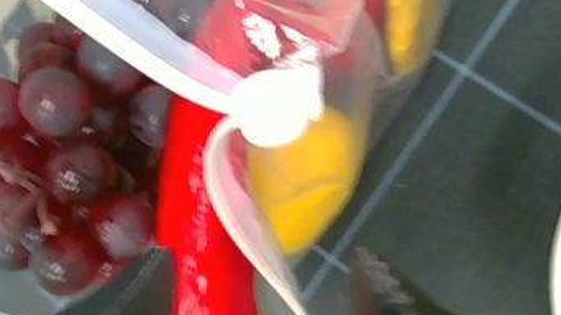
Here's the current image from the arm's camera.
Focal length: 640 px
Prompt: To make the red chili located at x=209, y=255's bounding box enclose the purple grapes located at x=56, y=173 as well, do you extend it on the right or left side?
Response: left

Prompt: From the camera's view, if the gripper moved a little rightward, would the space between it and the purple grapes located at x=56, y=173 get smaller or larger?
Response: larger

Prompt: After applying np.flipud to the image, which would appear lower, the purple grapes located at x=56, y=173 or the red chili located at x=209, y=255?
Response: the purple grapes

